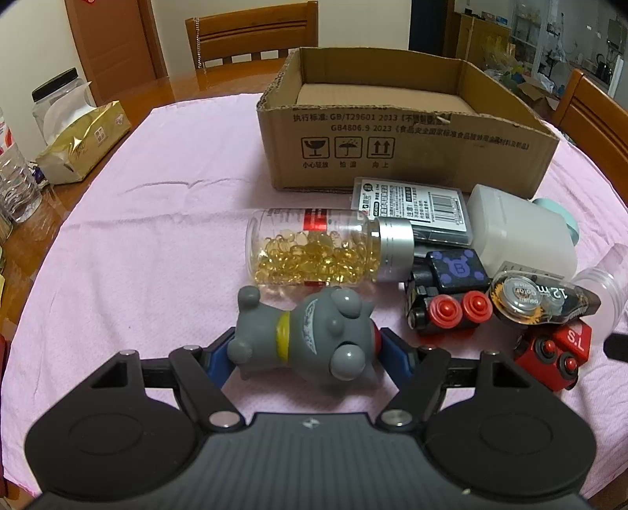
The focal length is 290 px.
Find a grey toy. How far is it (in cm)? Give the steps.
Position in the image: (330, 340)
Edge pixels: (235, 335), (380, 336)
Span in the image = √((380 - 235)² + (336 - 335)²) = 145 px
Actual span ≈ 6.7 cm
Distance from the camera = focal length · actual span / span in the image = 290 · 6.7 / 145 = 13.4 cm
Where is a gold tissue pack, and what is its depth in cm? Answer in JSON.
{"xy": [90, 137], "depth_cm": 28.1}
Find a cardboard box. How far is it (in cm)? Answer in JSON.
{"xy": [341, 114], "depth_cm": 17.8}
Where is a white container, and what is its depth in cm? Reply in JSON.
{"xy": [517, 234], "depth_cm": 15.2}
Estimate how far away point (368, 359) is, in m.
0.126
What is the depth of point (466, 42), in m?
2.340
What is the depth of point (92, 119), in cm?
28.7
